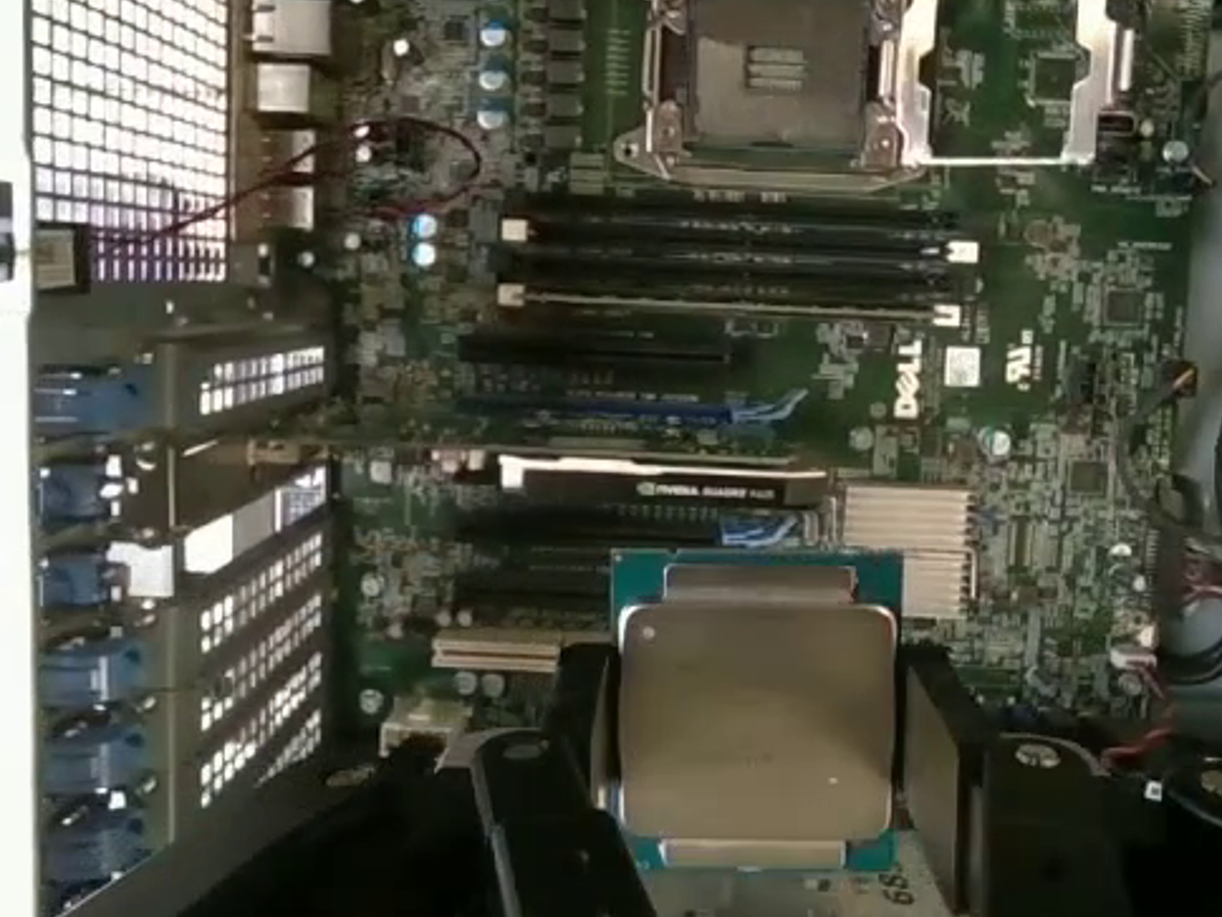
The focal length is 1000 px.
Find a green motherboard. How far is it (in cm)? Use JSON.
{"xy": [819, 79], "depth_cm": 32.4}
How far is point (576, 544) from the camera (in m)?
0.34
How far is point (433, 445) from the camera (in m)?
0.27
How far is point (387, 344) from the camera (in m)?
0.34
